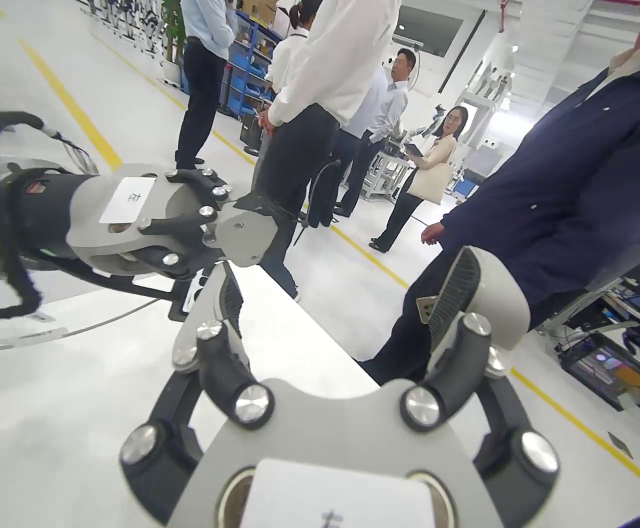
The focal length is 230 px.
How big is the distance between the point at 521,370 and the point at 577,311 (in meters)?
1.22

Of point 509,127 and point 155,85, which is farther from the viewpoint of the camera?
point 509,127

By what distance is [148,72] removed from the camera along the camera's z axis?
4.06 metres

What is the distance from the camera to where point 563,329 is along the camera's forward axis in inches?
99.47

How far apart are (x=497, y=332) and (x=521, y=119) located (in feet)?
21.66

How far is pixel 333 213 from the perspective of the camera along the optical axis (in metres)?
2.90

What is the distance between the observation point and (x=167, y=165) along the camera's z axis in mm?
2036

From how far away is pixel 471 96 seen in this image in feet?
15.09

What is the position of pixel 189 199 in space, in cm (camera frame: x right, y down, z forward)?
(-10.5, -3.3, 15.5)

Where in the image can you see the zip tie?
(303, 223)

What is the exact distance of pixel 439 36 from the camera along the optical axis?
14.963 ft

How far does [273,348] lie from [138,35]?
742.0cm

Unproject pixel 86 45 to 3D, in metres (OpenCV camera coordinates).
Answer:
(-4.148, -3.297, 3.597)

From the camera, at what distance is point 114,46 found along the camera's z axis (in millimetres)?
4181

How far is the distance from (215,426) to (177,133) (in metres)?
3.37

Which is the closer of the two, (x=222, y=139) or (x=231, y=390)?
(x=231, y=390)

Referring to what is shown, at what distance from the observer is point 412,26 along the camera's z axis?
15.296 feet

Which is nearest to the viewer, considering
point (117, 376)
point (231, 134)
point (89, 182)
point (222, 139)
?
point (89, 182)
